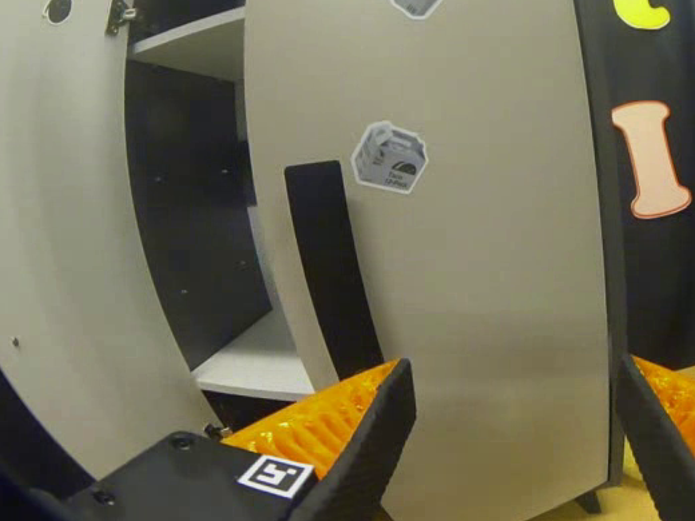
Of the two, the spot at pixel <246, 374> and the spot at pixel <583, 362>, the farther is the spot at pixel <246, 374>.
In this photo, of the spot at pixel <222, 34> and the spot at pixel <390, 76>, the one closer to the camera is the spot at pixel <390, 76>.
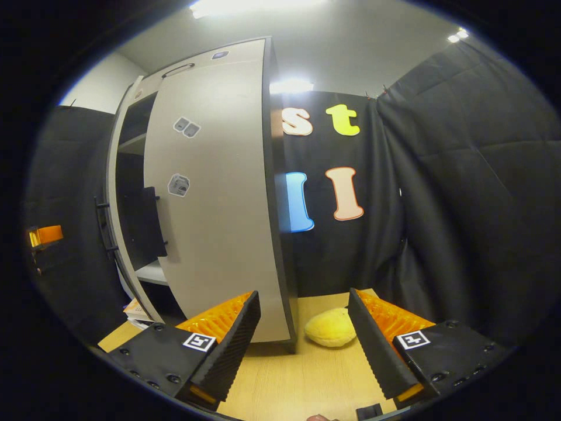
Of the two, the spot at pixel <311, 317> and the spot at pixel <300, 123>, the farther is the spot at pixel <300, 123>.
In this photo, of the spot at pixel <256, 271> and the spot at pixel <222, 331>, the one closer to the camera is the spot at pixel <222, 331>.
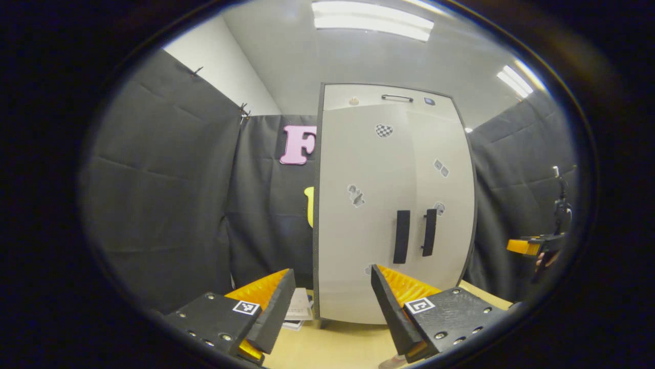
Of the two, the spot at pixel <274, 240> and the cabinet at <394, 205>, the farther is the spot at pixel <274, 240>.
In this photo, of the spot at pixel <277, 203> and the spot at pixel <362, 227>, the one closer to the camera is the spot at pixel <362, 227>.
